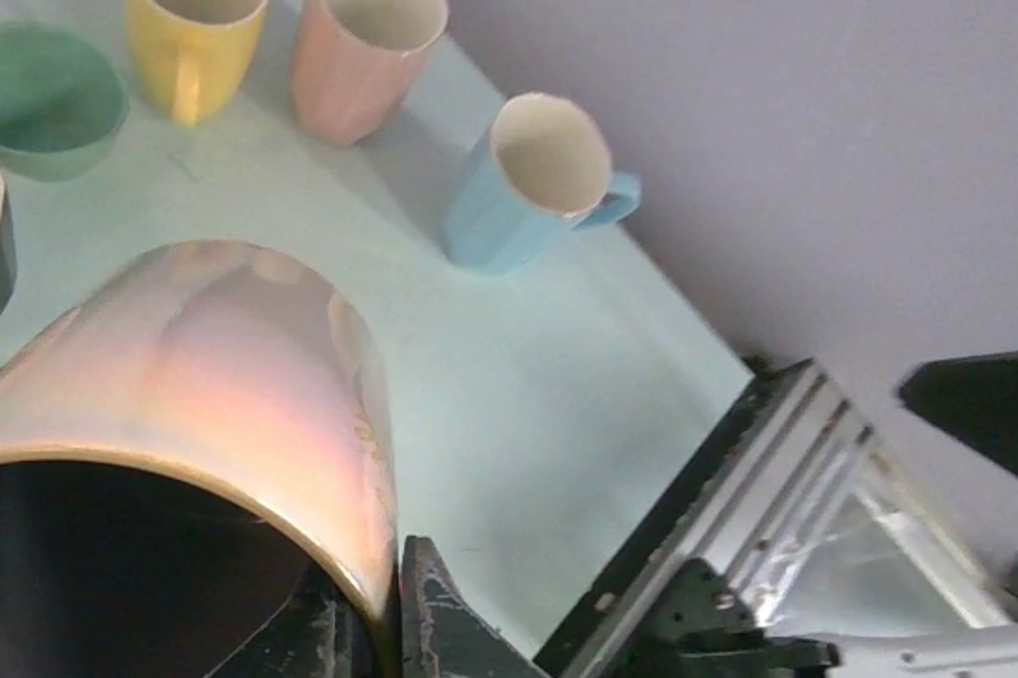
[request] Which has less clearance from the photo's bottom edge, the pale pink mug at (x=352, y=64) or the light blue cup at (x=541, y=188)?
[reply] The light blue cup.
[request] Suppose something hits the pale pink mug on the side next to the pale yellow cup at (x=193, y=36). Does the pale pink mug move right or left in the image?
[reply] Right.
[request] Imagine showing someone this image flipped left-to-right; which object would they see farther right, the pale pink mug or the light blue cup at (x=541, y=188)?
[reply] The pale pink mug.
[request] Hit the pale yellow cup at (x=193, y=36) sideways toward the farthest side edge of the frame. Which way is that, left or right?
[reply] Right.
